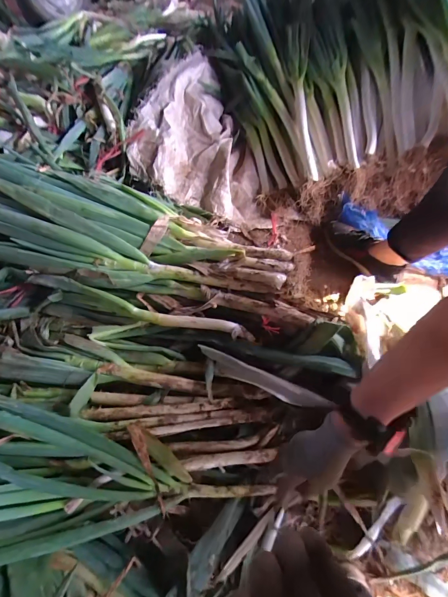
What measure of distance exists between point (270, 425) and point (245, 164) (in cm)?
78.0

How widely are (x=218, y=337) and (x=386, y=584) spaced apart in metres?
0.49

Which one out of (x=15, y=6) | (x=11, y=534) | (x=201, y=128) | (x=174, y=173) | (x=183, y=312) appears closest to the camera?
(x=11, y=534)

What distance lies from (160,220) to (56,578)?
631mm

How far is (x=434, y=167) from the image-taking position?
745mm

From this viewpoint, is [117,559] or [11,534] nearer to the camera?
[11,534]

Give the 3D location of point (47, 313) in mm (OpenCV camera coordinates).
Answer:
(-410, 36, 707)

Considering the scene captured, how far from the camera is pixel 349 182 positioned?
2.630 feet

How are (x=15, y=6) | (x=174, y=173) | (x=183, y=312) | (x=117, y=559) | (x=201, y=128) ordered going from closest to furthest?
(x=117, y=559), (x=183, y=312), (x=174, y=173), (x=201, y=128), (x=15, y=6)

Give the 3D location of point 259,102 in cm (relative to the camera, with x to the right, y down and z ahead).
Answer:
(12.1, -66.4, 102.8)

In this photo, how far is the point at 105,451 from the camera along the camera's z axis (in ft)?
1.59

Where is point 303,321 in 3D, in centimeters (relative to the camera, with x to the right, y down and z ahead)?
(16.5, 4.8, 62.9)

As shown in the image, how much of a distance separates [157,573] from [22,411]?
0.33 metres

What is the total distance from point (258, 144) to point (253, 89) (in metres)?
0.18

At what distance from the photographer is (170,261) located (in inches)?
27.86

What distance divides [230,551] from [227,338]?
1.186 feet

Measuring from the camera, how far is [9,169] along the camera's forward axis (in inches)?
27.50

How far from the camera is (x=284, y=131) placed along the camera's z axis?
97.1cm

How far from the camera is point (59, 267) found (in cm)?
67.4

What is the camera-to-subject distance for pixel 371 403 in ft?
1.21

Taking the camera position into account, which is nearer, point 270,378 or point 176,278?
point 270,378

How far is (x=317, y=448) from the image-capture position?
0.42m
